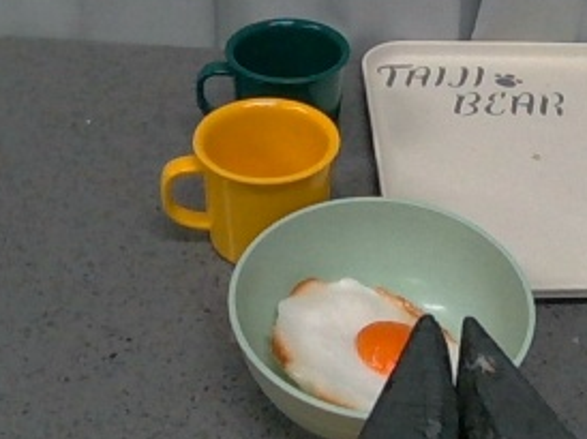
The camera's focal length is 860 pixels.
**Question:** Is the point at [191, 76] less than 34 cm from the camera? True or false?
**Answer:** false

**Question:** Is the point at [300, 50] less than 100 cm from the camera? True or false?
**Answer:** true

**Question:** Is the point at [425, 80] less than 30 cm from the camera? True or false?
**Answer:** false

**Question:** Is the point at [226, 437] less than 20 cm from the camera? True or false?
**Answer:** false

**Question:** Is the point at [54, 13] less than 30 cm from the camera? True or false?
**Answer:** false

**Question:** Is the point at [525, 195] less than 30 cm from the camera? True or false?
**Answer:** false

